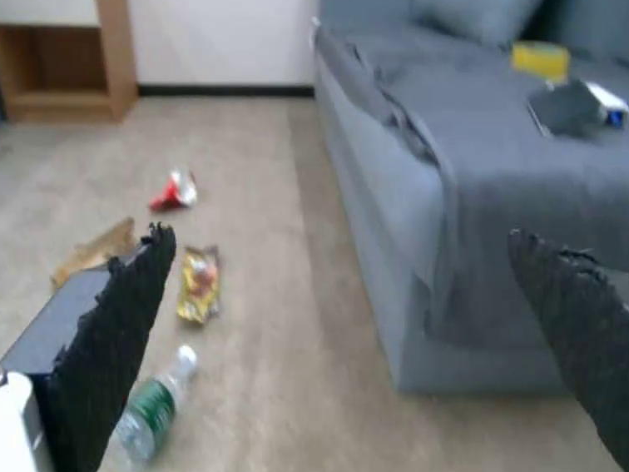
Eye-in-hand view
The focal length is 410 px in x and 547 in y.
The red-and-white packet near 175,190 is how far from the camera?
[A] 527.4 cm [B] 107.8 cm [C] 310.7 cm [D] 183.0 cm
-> B
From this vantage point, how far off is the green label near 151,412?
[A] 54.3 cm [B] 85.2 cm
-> A
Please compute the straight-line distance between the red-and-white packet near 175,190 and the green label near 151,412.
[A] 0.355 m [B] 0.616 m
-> B
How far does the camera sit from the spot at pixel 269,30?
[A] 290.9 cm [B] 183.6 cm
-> B
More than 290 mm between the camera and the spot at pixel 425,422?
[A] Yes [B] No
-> A
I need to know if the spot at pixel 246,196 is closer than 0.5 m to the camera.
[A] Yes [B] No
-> B
